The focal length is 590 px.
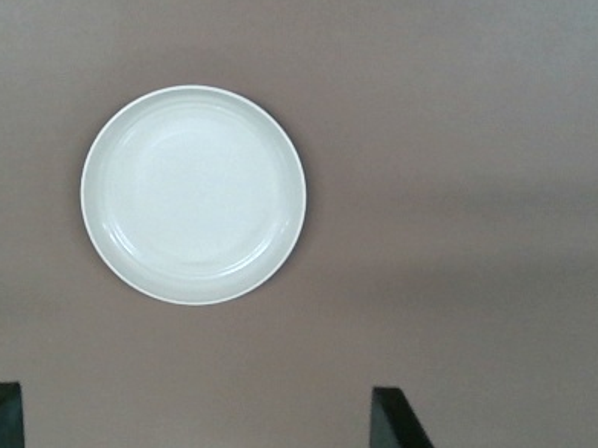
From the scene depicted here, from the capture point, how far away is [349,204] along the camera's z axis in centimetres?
55.3

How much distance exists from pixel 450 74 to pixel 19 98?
1.264 feet

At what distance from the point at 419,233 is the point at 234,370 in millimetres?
222

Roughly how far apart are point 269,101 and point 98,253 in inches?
8.40

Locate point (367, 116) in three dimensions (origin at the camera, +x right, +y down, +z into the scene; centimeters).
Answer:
(6.1, -9.7, 53.4)

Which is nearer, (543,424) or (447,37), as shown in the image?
(447,37)

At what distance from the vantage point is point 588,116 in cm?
55.3

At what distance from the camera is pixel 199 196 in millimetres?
535

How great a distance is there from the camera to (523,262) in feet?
1.91

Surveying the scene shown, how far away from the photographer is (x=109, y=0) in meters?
0.49

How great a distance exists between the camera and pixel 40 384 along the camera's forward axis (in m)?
0.57

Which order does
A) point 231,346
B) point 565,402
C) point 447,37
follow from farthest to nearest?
point 565,402 > point 231,346 > point 447,37

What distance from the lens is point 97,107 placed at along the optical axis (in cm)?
51.0

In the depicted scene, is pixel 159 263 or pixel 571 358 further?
pixel 571 358

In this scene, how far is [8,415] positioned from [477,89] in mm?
489

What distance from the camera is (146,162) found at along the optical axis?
0.52 m

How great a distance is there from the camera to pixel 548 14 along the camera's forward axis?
52.6 centimetres

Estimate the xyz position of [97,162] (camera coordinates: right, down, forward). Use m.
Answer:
(-0.178, -0.054, 0.505)

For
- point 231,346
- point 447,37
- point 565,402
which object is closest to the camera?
point 447,37

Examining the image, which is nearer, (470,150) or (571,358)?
(470,150)

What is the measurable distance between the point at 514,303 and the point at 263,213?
10.12 inches

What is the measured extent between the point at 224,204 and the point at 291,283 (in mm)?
100

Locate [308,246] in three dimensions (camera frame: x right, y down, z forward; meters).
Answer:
(0.007, 0.021, 0.560)
